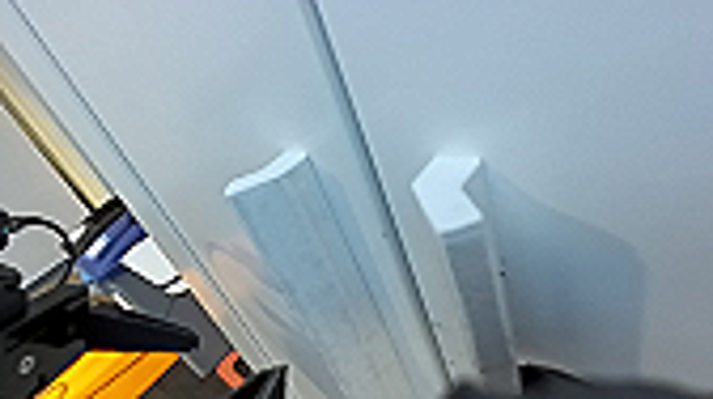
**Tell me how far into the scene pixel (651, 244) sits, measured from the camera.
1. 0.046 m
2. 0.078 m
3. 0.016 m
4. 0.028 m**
2

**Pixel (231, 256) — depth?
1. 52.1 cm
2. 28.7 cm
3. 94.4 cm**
2

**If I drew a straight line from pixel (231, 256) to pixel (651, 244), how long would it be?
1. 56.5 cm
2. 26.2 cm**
2

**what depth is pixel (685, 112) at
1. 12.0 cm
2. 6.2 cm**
2

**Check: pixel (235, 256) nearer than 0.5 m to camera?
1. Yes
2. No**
1

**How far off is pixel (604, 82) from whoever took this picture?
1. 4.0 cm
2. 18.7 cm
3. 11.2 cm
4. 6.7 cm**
4

